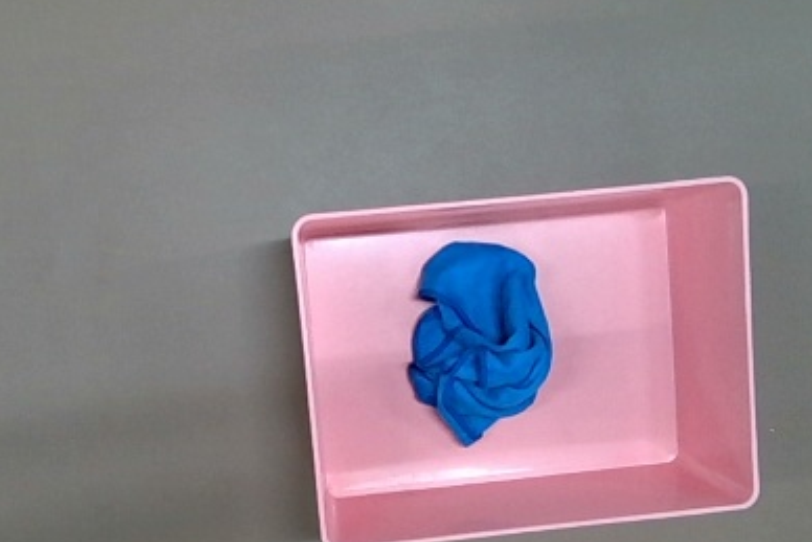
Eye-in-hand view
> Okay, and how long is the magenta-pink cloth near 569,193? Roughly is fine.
Not visible
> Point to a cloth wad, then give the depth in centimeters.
478,340, 63 centimetres
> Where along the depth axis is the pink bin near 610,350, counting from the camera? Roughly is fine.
67 centimetres
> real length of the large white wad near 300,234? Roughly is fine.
Large white wad not visible
